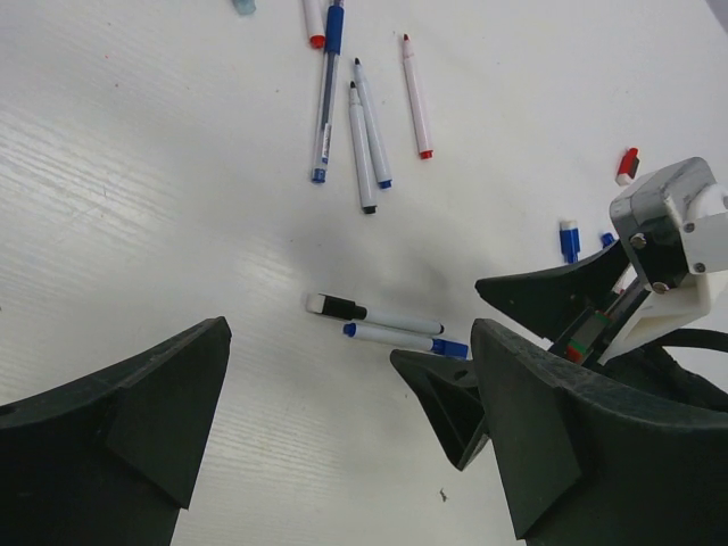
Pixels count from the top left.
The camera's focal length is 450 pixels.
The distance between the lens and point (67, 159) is 21.9 cm.
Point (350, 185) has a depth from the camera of 29.9 cm.
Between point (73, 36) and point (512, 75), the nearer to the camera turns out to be point (73, 36).
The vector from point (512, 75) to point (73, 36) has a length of 31.4 cm.
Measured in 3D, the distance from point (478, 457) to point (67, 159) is 35.2 cm.
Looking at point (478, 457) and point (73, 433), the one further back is point (478, 457).
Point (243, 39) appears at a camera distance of 26.0 cm.
